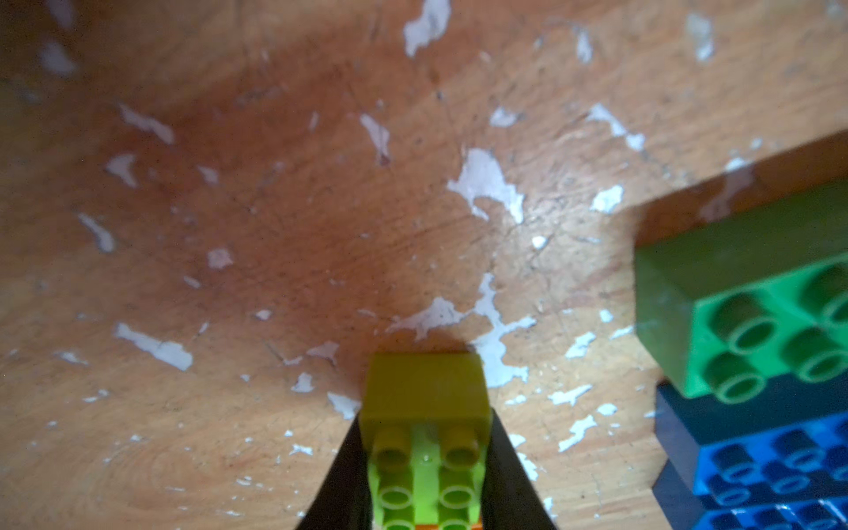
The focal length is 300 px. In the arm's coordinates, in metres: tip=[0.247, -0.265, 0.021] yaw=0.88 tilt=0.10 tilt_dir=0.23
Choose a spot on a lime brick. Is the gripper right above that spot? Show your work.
Lime brick: pixel (425, 395)
Spot straight below the gripper: (428, 425)
Gap right in the picture ≈ -0.002 m
Gap up in the picture ≈ 0.026 m
Picture right, in the arm's axes = (cos(yaw), sin(yaw)) = (cos(0.88), sin(0.88)) = (0.637, 0.771)
Picture up, in the arm's axes = (-sin(yaw), cos(yaw)) = (-0.771, 0.637)
Move = gap right × picture right + gap up × picture up = -0.002 × (0.637, 0.771) + 0.026 × (-0.771, 0.637) = (-0.021, 0.015) m
New position = tip + move = (0.247, -0.265) + (-0.021, 0.015) = (0.226, -0.250) m
Distance to move = √((-0.021)² + 0.015²) = 0.026 m
Lined up (within 0.02 m)? 0.026 ≥ 0.02, so no
